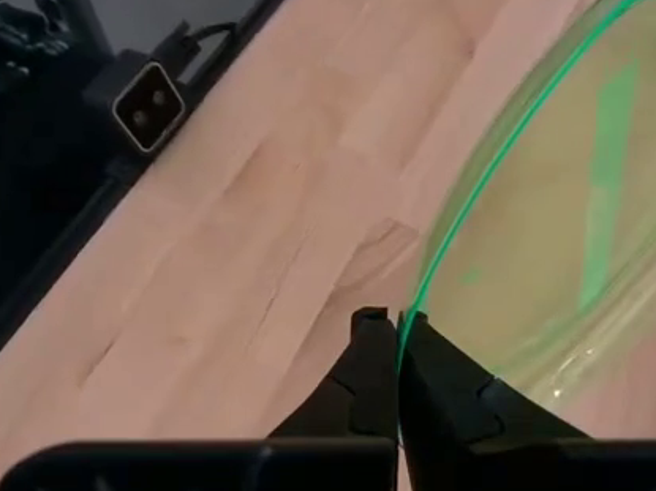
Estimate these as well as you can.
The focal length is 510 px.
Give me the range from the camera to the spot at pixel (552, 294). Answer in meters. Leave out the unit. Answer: 0.26
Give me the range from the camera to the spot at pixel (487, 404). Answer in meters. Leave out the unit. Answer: 0.07
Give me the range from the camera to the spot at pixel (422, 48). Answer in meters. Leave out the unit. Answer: 0.34
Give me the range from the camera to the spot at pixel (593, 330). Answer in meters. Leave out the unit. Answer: 0.25
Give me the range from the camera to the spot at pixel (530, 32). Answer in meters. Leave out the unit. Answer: 0.34
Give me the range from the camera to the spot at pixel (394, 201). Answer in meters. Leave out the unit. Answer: 0.30
